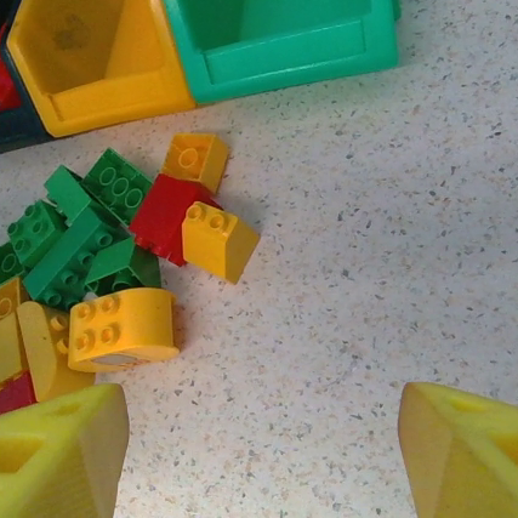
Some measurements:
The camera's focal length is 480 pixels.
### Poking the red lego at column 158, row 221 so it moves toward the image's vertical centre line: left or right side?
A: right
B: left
B: left

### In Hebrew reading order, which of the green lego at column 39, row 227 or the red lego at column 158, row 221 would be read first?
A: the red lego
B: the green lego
A: the red lego

